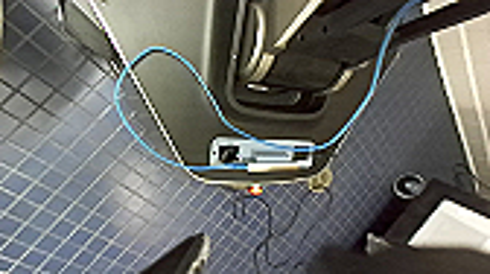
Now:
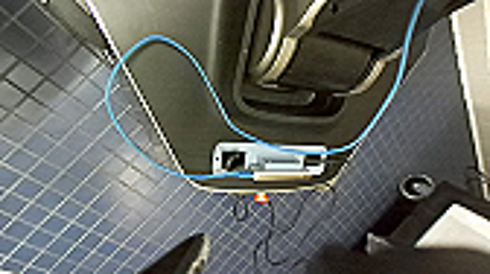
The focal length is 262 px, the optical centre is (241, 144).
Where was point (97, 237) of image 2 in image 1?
[103, 241]
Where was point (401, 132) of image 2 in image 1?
[389, 132]
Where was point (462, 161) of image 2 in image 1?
[451, 159]
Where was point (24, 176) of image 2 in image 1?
[35, 182]
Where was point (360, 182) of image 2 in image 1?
[354, 182]
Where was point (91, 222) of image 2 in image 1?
[97, 226]
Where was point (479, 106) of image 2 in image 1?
[463, 106]
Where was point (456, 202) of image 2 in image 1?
[445, 197]
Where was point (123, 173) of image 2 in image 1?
[127, 178]
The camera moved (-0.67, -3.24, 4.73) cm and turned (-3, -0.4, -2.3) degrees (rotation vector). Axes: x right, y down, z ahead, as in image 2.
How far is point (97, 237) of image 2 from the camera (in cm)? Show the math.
Match in image 1: (103, 241)
Lens distortion: small
Without the rotation = (103, 241) rotated by (3, 0.4, 2.3) degrees = (104, 220)
Parallax in y = 220 - 237 = -17 px
Pixels from centre = 220 - 144 = 76 px
Depth = (focal length * move down - pixels from centre * move ahead) / parallax = (262 * (-3.24) - 76 * 4.73) / (-17) = (-848.88 - 359.48) / (-17) = -1208.36 / (-17) = 71.1 cm
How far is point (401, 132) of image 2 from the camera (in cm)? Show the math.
Match in image 1: (389, 132)
Lens distortion: small
Without the rotation = (389, 132) rotated by (3, 0.4, 2.3) degrees = (393, 124)
Parallax in x = 393 - 401 = -8 px, too small to triangulate
Estimated depth ~ 111.1 cm
